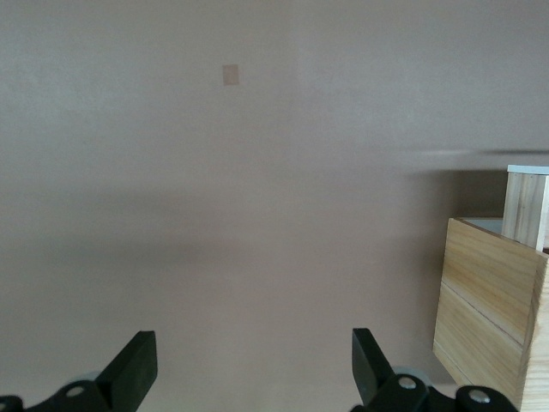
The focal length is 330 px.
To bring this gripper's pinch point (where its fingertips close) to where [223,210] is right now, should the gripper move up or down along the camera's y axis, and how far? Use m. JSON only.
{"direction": "up", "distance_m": 0.061}

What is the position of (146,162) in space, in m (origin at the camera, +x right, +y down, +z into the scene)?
(-0.210, -0.075, 0.531)

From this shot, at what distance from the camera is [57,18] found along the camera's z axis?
0.48 m

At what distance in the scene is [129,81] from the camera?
1.657 feet

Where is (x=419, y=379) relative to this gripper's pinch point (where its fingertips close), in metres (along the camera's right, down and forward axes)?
(0.055, -0.009, -0.062)

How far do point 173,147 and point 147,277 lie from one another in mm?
229

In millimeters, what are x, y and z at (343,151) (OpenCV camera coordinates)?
(107, -94, 535)

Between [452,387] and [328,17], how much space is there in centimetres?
69.3

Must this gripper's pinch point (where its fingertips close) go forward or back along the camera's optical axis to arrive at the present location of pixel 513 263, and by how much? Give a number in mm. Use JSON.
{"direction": "forward", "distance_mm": 249}

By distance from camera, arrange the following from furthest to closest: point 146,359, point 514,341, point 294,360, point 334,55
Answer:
point 294,360, point 334,55, point 514,341, point 146,359

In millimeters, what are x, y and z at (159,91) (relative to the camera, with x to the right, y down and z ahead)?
(-180, -182, 509)

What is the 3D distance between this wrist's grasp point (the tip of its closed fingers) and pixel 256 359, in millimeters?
494

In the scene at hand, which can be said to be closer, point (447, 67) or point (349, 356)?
point (447, 67)

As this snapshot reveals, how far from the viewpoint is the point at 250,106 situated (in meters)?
0.52

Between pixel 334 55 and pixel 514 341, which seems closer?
pixel 514 341

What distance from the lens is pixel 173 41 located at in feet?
1.62

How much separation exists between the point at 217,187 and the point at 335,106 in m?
0.23

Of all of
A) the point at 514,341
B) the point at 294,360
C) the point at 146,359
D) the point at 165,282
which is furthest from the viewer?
the point at 294,360

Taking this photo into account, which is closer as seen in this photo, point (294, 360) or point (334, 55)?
point (334, 55)

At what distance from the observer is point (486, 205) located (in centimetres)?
56.0

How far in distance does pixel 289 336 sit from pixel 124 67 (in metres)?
0.52

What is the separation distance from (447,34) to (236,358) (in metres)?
0.64

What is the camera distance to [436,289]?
589mm

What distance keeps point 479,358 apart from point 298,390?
32.1cm

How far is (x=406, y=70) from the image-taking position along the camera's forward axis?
20.18 inches

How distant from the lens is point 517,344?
0.40 metres

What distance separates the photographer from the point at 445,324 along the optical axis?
0.57m
